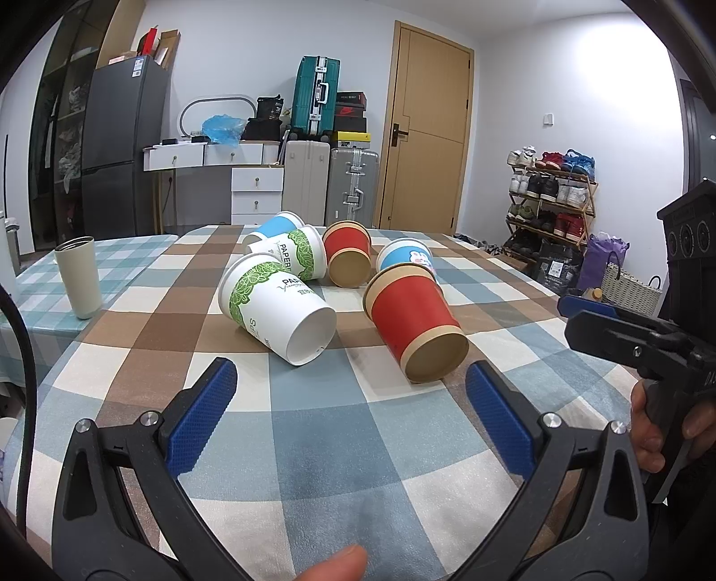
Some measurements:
Depth check: is the surface at (200,411) in front of the surface at (499,226) from the camera's point of view?
Answer:
yes
Give the pixel coordinates of a checked tablecloth. Write 'can't see it' for anything that's not in the picture.
Answer:
(313,428)
Give the pixel coordinates of a red cup. Write 'can't see it' for anything that's not in the picture.
Answer:
(413,324)
